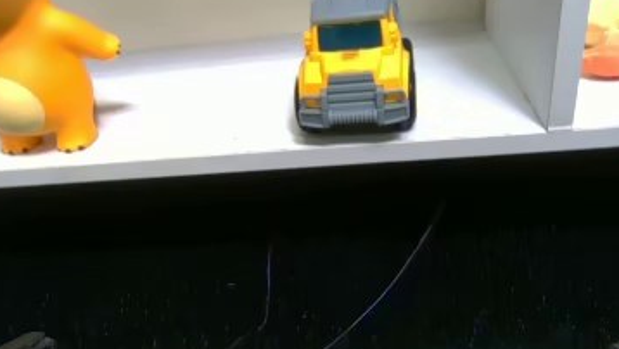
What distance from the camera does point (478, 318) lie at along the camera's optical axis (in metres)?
0.308

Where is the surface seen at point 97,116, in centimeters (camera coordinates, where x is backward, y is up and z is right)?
(-37.1, 3.8, -14.1)

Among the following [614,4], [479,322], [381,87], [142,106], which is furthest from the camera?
[142,106]

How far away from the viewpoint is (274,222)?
1.346 feet

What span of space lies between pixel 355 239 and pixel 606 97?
172mm

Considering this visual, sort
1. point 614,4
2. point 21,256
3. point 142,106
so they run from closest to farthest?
1. point 614,4
2. point 142,106
3. point 21,256

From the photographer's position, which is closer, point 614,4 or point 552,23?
point 552,23

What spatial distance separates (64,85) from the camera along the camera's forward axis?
0.308m

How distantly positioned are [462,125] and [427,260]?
3.84 inches

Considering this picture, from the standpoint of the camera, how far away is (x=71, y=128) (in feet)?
1.051

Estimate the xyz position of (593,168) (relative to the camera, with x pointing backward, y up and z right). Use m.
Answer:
(-0.418, 0.004, 0.210)

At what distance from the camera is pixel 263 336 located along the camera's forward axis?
315 millimetres

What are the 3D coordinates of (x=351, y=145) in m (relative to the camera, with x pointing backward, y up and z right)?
(-0.291, 0.014, 0.022)

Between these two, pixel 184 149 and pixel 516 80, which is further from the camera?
pixel 516 80

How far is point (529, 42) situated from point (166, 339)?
0.265m

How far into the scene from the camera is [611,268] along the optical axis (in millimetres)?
328

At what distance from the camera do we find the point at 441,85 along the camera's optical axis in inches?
13.69

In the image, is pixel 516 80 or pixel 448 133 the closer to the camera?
pixel 448 133

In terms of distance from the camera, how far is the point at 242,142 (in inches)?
12.22

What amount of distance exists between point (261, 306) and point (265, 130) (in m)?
0.107

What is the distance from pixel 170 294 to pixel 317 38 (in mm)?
185

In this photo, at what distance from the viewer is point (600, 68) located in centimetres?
32.6

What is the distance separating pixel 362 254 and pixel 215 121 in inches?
5.01
